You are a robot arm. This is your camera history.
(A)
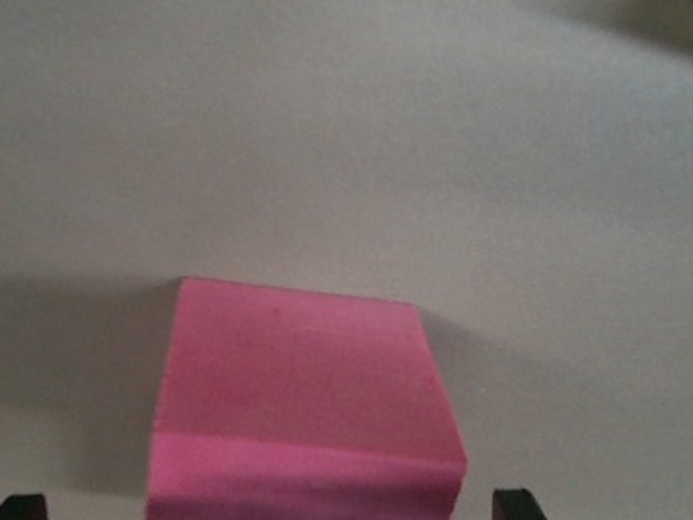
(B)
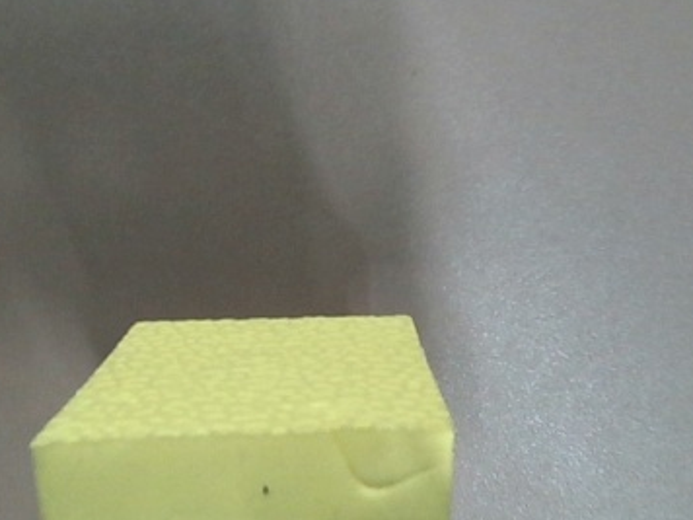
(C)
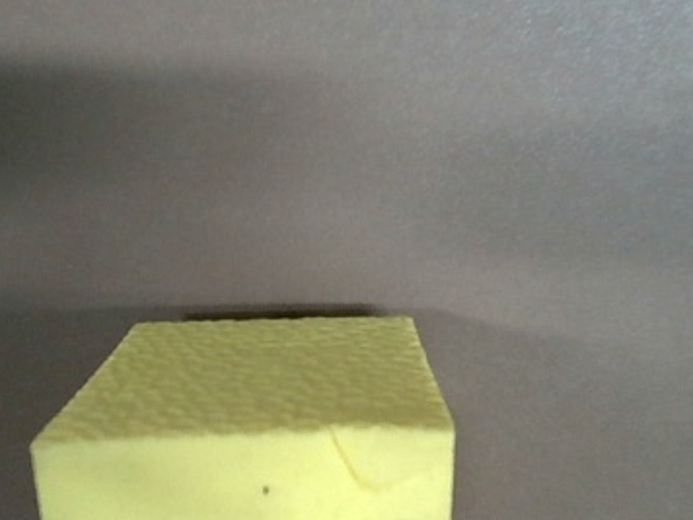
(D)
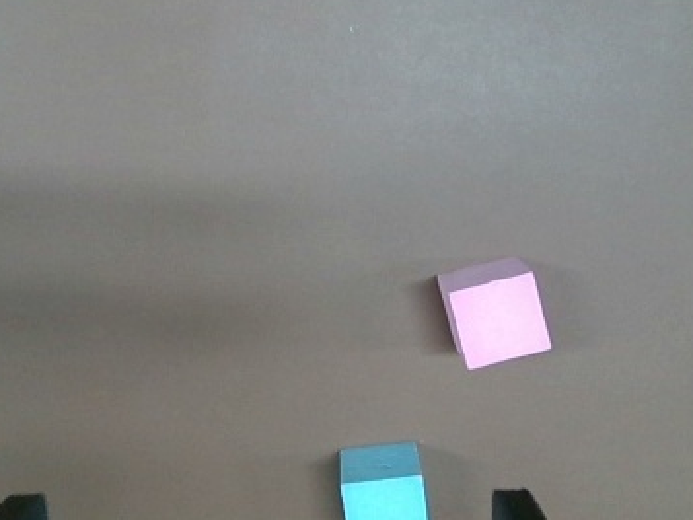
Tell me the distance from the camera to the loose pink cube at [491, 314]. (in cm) The distance from the camera to the loose pink cube at [491, 314] is 54 centimeters.
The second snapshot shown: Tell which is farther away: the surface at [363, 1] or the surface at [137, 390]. Of the surface at [363, 1] and the surface at [137, 390], the camera is farther from the surface at [363, 1].
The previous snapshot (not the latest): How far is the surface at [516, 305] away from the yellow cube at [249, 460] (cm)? The distance of the surface at [516, 305] from the yellow cube at [249, 460] is about 9 centimeters.
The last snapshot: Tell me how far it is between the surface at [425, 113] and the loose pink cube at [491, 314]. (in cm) The actual distance between the surface at [425, 113] and the loose pink cube at [491, 314] is close to 16 centimeters.
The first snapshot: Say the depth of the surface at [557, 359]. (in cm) In camera coordinates, the surface at [557, 359] has a depth of 21 centimeters.
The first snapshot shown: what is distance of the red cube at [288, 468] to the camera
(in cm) The camera sees the red cube at [288, 468] at a depth of 14 centimeters.
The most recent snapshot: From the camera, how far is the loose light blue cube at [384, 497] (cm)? The camera depth at the loose light blue cube at [384, 497] is 57 centimeters.
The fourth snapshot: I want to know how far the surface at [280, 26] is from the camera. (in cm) The distance from the camera to the surface at [280, 26] is 55 centimeters.
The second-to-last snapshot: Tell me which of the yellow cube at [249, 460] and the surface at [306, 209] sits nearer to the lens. Out of the yellow cube at [249, 460] and the surface at [306, 209], closest to the camera is the yellow cube at [249, 460].
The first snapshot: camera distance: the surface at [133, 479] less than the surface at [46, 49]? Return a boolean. false
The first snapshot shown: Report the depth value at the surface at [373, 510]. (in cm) The distance from the camera to the surface at [373, 510] comes out to 14 centimeters.
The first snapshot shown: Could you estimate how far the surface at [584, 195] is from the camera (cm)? As far as I can tell, the surface at [584, 195] is 19 centimeters from the camera.
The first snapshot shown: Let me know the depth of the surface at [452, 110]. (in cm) The camera depth at the surface at [452, 110] is 17 centimeters.
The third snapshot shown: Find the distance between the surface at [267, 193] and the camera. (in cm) The camera is separated from the surface at [267, 193] by 17 centimeters.
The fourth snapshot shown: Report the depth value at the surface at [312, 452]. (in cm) The range from the camera to the surface at [312, 452] is 62 centimeters.
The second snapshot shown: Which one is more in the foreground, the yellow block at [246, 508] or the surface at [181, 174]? Of the yellow block at [246, 508] and the surface at [181, 174], the shallower in depth is the yellow block at [246, 508].
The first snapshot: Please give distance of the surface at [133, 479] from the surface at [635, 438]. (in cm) distance from the surface at [133, 479] to the surface at [635, 438] is roughly 14 centimeters
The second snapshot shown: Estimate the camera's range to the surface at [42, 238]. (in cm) The camera is separated from the surface at [42, 238] by 21 centimeters.
